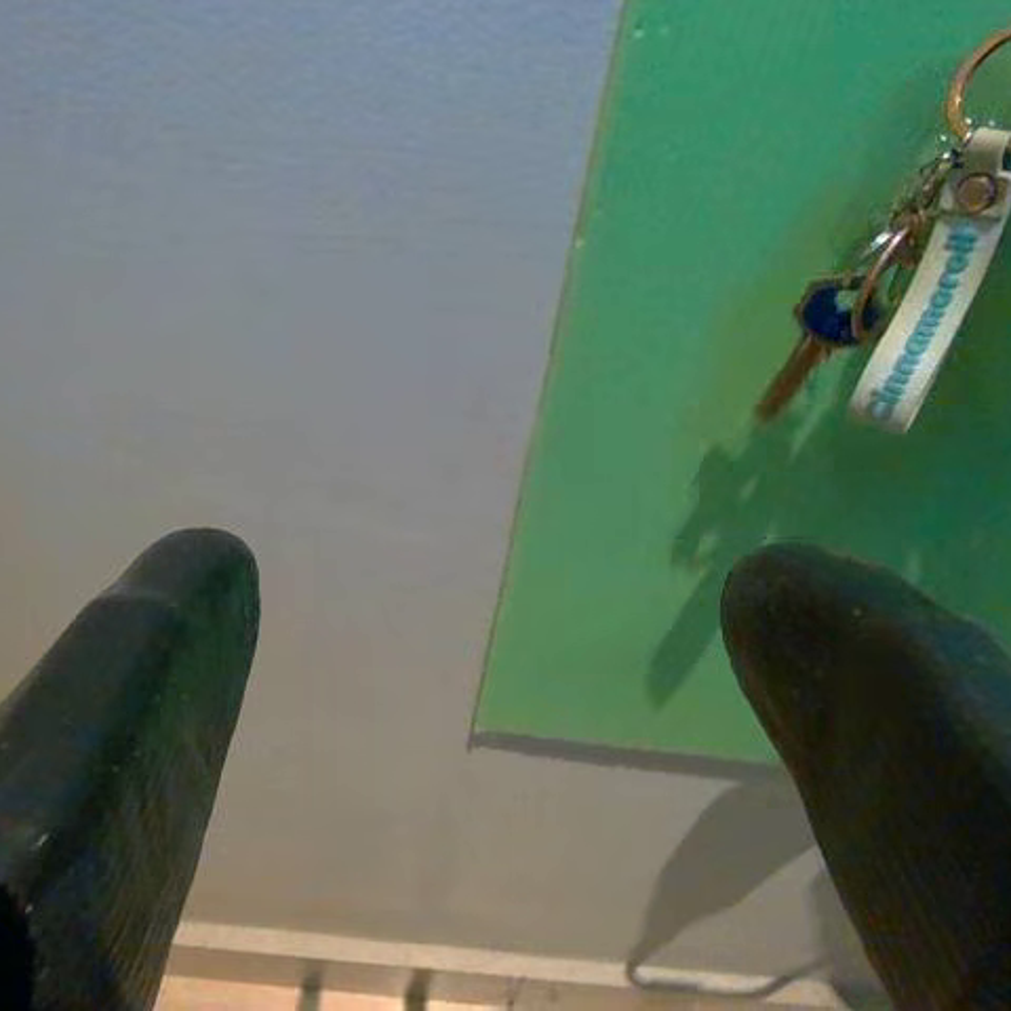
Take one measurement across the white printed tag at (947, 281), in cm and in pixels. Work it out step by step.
Actual size ≈ 1.5 cm
Endpoints: (917, 268), (973, 293)
Size in the image = √((973 − 917)² + (293 − 268)²) = 61 px
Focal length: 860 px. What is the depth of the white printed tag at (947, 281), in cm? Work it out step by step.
Depth = focal length × actual size / size in the image = 860 × 1.5 / 61 = 21.1 cm
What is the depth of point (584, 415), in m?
0.288
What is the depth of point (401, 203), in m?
0.241
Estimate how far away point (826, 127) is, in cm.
21.4
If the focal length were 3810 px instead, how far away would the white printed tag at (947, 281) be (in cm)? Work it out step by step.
Depth = focal length × actual size / size in the image = 3810 × 1.5 / 61 = 93.7 cm
